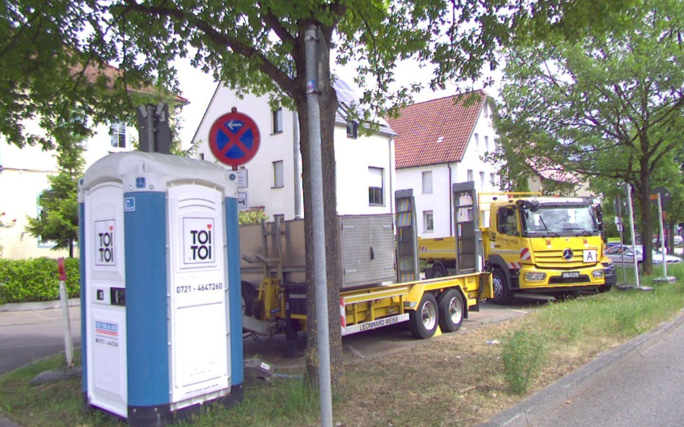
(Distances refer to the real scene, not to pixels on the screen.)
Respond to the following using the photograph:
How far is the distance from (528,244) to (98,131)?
1019cm

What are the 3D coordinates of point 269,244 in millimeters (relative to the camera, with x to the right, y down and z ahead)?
(-1148, 460, 8186)

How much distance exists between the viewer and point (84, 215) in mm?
4486

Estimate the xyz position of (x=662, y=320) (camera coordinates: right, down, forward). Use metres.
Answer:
(5.32, 1.74, 9.46)

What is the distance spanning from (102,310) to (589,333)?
6.99 meters

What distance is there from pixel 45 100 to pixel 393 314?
20.1 feet

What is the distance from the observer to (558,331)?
8.40 m

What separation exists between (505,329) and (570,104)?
11.4 m

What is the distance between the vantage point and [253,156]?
580 cm

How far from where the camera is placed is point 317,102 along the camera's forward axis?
355 centimetres

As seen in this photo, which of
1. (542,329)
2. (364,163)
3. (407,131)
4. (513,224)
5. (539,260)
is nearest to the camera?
(542,329)

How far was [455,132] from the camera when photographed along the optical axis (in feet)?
136

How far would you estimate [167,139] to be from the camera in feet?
19.4

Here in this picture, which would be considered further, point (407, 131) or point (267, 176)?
point (407, 131)

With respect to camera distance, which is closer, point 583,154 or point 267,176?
point 583,154

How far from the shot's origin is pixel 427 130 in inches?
1712

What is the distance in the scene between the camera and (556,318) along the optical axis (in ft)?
32.4

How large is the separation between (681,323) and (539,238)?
3987 millimetres

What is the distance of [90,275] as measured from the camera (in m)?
4.53

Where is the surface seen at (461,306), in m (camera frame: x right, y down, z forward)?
(2.19, 1.68, 10.09)

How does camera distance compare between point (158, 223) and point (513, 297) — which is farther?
point (513, 297)

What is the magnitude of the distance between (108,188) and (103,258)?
59cm

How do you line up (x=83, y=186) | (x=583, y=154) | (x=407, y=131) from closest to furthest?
(x=83, y=186) < (x=583, y=154) < (x=407, y=131)
